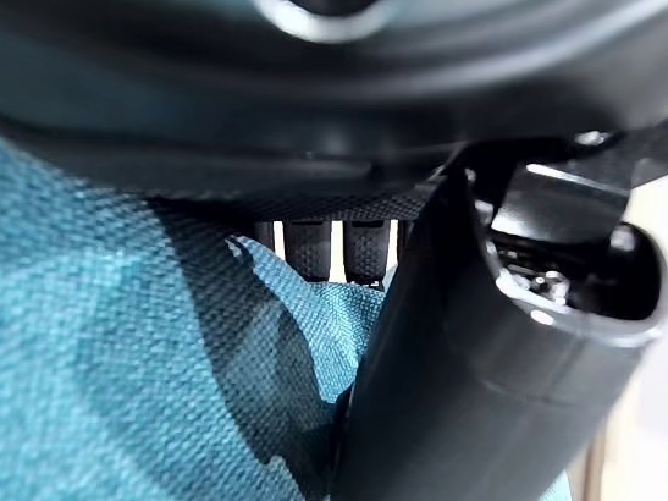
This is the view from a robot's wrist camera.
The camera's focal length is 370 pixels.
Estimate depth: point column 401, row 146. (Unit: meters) 0.057 meters
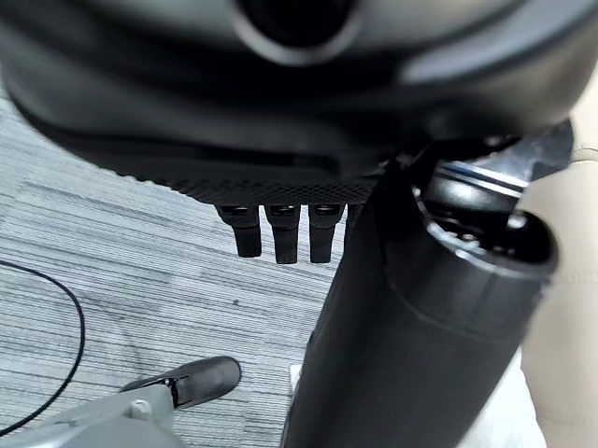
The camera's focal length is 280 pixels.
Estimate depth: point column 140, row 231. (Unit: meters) 0.598 meters
